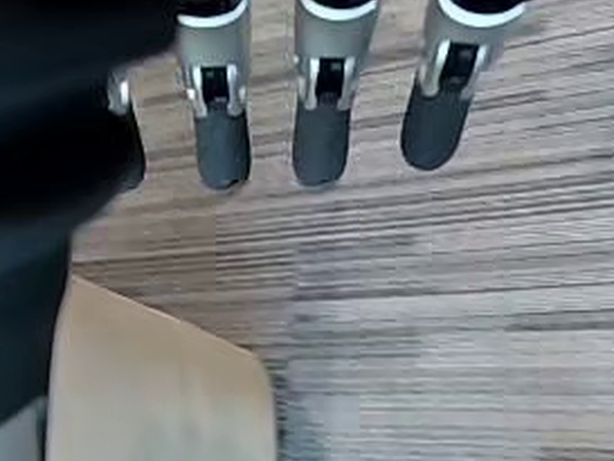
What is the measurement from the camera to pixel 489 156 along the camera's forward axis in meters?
0.72

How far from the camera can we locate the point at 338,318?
27.83 inches

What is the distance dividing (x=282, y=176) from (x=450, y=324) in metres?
0.23

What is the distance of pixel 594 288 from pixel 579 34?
0.786 ft

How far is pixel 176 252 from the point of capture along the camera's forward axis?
77.2cm

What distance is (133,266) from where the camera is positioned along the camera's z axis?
0.78 m

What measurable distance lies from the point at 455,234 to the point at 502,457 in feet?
0.68

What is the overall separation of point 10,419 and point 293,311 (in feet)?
2.13

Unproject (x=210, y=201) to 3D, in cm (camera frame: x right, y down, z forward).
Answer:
(-10.6, -3.2, 78.1)

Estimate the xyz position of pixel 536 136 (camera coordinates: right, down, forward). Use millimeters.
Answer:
(205, -82, 717)

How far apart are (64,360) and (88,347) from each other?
0.02 metres

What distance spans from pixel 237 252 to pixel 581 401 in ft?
1.14

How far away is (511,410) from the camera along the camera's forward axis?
0.65 m

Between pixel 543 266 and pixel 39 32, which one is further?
pixel 543 266

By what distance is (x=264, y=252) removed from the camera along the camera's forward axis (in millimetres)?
747

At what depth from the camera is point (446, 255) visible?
70.2 cm

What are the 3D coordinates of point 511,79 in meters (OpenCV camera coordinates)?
(0.187, -0.138, 0.739)

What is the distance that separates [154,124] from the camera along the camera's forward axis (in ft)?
2.73

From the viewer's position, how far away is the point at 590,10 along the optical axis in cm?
74.1
